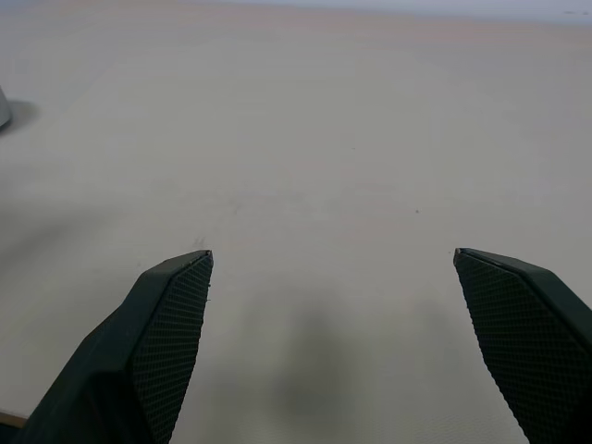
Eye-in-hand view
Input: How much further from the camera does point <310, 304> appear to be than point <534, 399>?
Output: 0.088 m.
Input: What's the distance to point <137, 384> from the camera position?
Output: 0.059 m.
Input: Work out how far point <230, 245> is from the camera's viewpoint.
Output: 0.189 m.
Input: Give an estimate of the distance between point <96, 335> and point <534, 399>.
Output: 0.081 m.
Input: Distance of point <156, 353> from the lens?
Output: 0.066 m.
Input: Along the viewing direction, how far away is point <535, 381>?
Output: 0.069 m.
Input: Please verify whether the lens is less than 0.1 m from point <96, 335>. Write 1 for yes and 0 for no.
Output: 1
